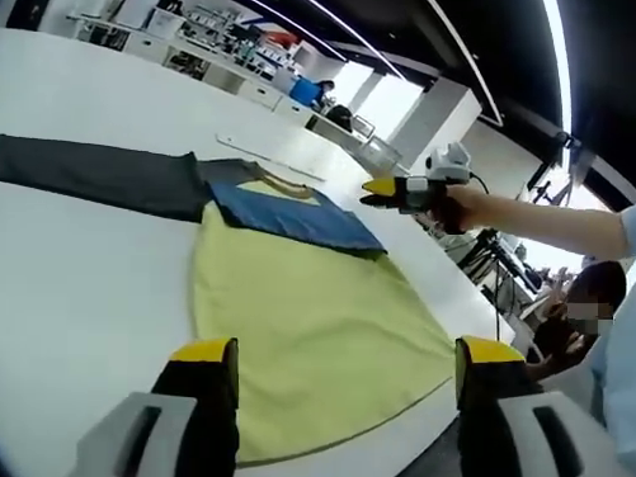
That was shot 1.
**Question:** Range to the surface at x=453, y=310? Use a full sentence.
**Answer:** The z-distance from the camera to the surface at x=453, y=310 is 47.4 cm.

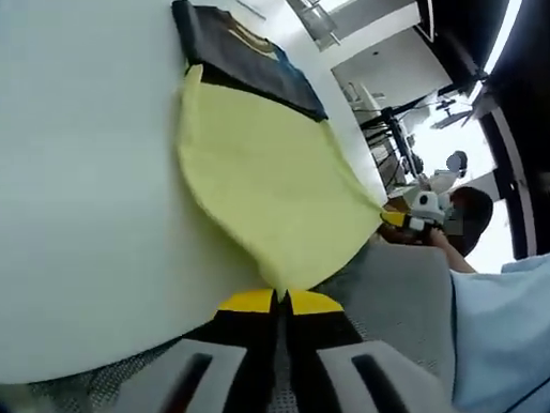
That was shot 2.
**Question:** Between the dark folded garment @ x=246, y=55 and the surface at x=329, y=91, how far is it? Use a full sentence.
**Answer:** A straight line from the surface at x=329, y=91 to the dark folded garment @ x=246, y=55 would be 38.9 cm long.

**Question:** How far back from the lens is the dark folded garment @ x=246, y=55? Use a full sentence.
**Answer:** In camera coordinates, the dark folded garment @ x=246, y=55 has a depth of 28.0 cm.

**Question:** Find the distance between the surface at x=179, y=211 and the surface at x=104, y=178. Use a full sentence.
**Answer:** The distance separating the surface at x=179, y=211 and the surface at x=104, y=178 is roughly 5.8 cm.

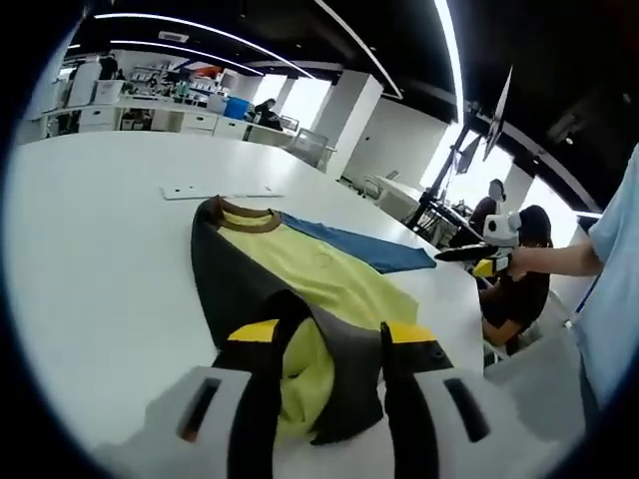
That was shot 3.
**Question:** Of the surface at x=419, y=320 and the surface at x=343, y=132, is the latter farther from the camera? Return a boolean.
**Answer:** True

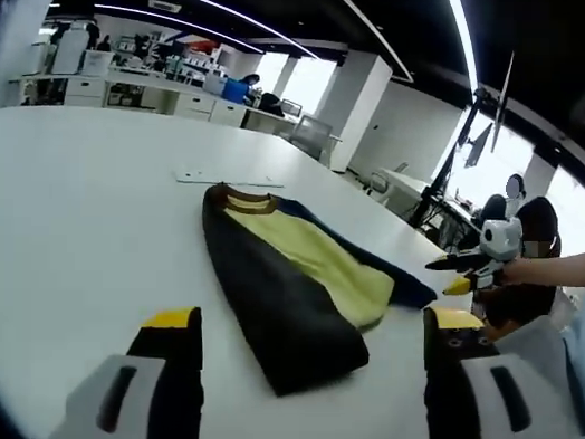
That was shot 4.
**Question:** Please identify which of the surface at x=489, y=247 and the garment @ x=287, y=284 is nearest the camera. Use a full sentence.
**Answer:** The surface at x=489, y=247 and the garment @ x=287, y=284 differ in depth, and the closer of them is the garment @ x=287, y=284.

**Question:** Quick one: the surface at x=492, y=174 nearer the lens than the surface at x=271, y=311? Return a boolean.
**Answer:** False

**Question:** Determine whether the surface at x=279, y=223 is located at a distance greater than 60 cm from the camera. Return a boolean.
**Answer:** False

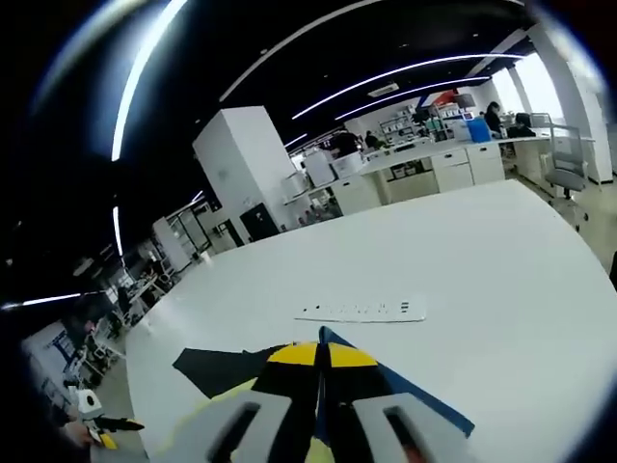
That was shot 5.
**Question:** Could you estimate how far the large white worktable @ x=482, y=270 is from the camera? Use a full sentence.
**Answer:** The photo places the large white worktable @ x=482, y=270 at a depth of 30.3 cm.

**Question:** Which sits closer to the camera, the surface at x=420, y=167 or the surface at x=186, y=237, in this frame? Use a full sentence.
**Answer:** Of the two, the surface at x=420, y=167 and the surface at x=186, y=237, the one nearest the camera is the surface at x=420, y=167.

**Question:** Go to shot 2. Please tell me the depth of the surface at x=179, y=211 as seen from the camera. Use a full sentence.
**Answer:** The photo places the surface at x=179, y=211 at a depth of 14.8 cm.

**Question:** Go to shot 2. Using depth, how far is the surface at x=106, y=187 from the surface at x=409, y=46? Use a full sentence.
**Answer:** A string stretched from the surface at x=106, y=187 to the surface at x=409, y=46 would measure 557.1 cm.

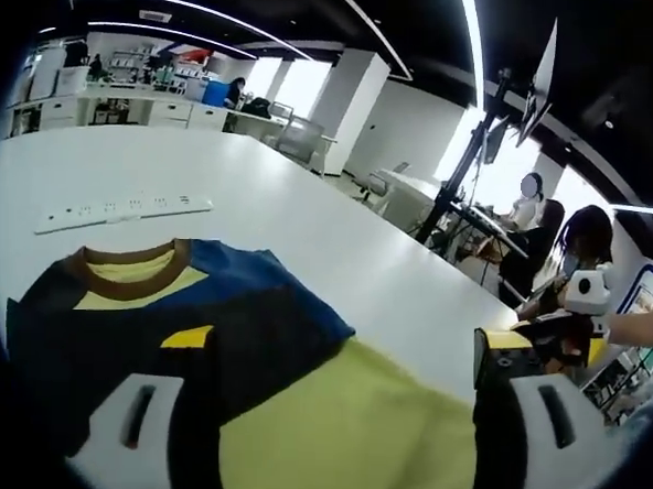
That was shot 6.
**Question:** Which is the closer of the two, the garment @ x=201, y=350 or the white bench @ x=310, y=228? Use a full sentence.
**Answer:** Looking at the garment @ x=201, y=350 and the white bench @ x=310, y=228, what sits nearer the lens is the garment.

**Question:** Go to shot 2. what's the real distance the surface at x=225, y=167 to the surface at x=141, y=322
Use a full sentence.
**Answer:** In the real scene, the surface at x=225, y=167 and the surface at x=141, y=322 are separated by 13.7 cm, point to point.

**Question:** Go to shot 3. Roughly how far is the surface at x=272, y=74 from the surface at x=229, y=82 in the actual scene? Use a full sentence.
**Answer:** The surface at x=272, y=74 and the surface at x=229, y=82 are 248.8 cm apart.

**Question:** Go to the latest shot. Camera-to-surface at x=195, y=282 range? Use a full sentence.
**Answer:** The camera is separated from the surface at x=195, y=282 by 19.5 cm.

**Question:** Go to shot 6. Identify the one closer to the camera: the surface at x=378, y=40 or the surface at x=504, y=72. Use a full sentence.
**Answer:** Between the surface at x=378, y=40 and the surface at x=504, y=72, the lens is nearest to the surface at x=504, y=72.

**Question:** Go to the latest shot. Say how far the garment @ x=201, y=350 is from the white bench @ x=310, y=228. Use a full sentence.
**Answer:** The distance separating the garment @ x=201, y=350 and the white bench @ x=310, y=228 is roughly 32.4 cm.

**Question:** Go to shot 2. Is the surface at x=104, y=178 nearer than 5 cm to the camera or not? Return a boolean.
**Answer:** False

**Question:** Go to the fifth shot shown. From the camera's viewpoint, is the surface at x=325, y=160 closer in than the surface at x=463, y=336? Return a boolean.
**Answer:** False

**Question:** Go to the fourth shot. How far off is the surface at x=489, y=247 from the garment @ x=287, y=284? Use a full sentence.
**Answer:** A string stretched from the garment @ x=287, y=284 to the surface at x=489, y=247 would measure 36.1 cm.

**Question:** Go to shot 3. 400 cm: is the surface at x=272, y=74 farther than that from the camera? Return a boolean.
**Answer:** True

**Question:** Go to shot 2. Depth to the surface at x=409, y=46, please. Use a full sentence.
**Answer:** The surface at x=409, y=46 lies at roughly 331.0 cm from the camera.

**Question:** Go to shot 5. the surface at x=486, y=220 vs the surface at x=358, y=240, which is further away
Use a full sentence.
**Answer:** Between the surface at x=486, y=220 and the surface at x=358, y=240, the greater distance from the camera belongs to the surface at x=358, y=240.

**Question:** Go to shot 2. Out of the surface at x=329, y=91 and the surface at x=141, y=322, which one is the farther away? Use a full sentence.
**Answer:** Between the surface at x=329, y=91 and the surface at x=141, y=322, the greater distance from the camera belongs to the surface at x=329, y=91.

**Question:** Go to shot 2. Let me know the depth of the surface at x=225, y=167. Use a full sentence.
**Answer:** The surface at x=225, y=167 appears at a camera distance of 18.6 cm.

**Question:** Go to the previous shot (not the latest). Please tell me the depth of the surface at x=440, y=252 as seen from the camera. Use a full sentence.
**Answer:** The range from the camera to the surface at x=440, y=252 is 41.9 cm.

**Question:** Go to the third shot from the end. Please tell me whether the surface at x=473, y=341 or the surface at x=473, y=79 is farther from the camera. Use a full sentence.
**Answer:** In terms of distance to the camera, between the surface at x=473, y=341 and the surface at x=473, y=79 the larger belongs to the surface at x=473, y=79.

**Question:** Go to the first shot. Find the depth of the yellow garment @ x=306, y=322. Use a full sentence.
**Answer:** The photo places the yellow garment @ x=306, y=322 at a depth of 24.7 cm.

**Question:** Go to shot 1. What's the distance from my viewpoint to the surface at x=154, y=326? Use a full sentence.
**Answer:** Measured from the camera, the surface at x=154, y=326 is 15.5 cm away.

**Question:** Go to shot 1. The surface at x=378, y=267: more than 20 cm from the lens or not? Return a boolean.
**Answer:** True

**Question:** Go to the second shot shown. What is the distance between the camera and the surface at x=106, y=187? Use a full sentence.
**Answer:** The camera depth at the surface at x=106, y=187 is 11.0 cm.

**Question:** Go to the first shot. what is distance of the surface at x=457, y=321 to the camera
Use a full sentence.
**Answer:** Looking through the camera, the surface at x=457, y=321 is about 44.0 cm away.

